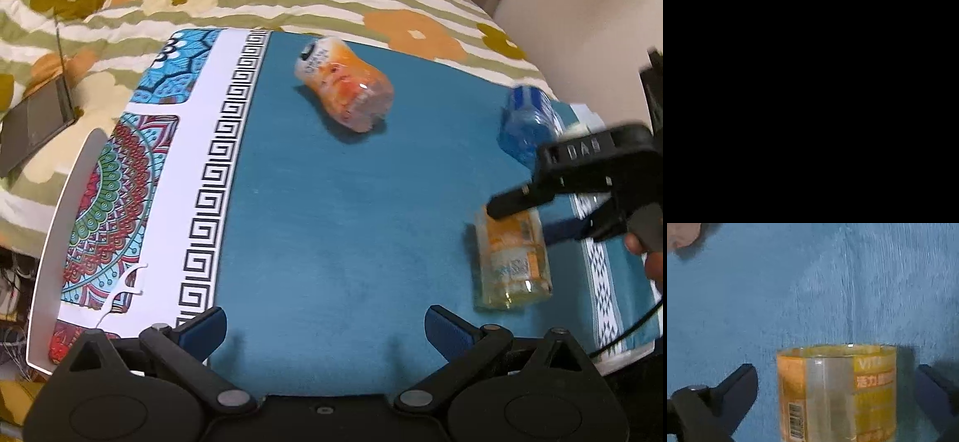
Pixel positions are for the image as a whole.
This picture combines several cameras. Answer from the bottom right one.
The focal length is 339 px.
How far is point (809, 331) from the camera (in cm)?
20.6
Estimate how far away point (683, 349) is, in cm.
24.6
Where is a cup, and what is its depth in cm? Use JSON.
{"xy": [837, 404], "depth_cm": 13.5}
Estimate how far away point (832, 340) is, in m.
0.200
